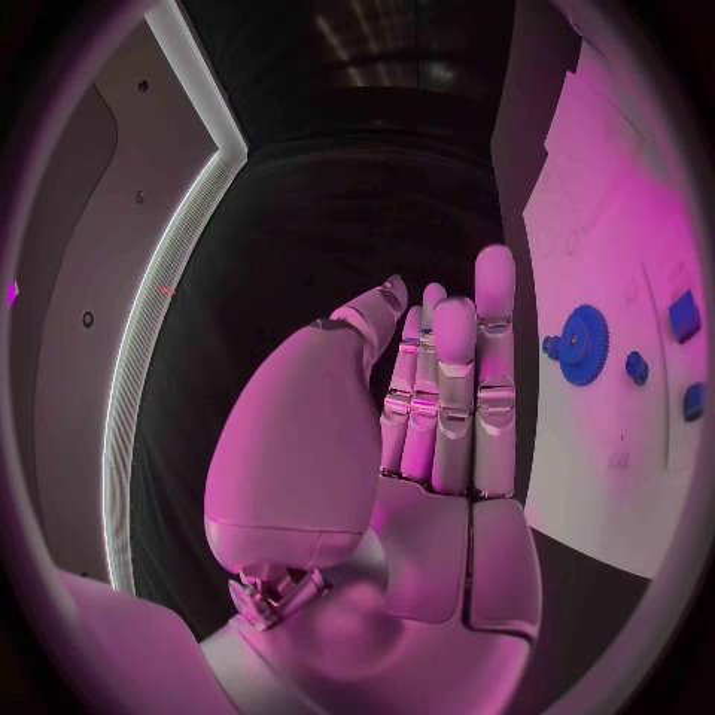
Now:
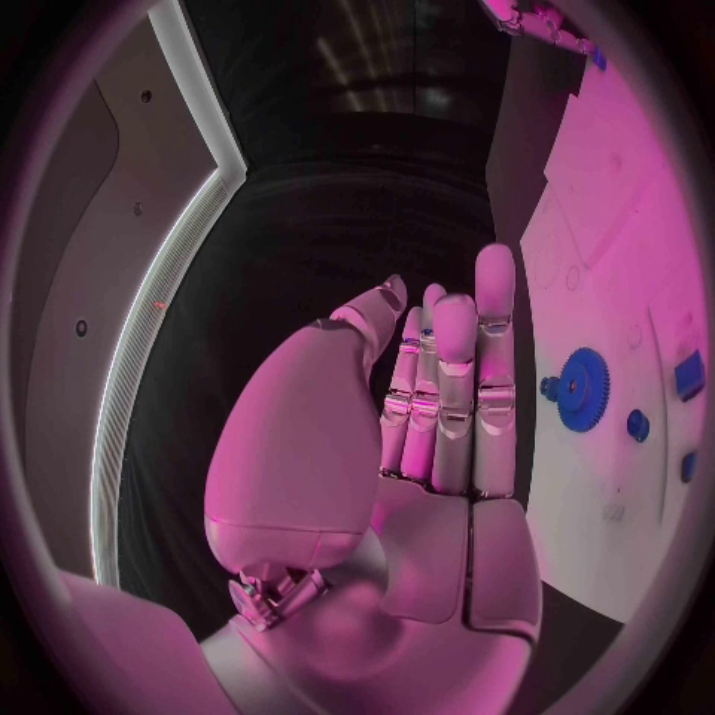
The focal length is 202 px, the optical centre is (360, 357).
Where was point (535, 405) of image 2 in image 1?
[537, 370]
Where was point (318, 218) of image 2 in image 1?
[321, 194]
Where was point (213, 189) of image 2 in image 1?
[215, 172]
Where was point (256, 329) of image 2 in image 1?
[263, 306]
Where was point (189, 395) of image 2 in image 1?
[198, 375]
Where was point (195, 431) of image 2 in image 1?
[205, 410]
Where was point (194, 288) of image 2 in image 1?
[199, 271]
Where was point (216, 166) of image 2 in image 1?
[217, 148]
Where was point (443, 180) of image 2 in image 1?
[447, 155]
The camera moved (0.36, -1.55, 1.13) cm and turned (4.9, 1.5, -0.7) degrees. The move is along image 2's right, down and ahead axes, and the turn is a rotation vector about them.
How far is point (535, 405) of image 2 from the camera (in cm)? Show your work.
In image 1: (537, 370)
Lens distortion: too large to triangulate
Estimated depth: about 20.2 cm
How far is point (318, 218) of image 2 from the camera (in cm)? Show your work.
In image 1: (321, 194)
Lens distortion: too large to triangulate
Estimated depth: about 86.0 cm
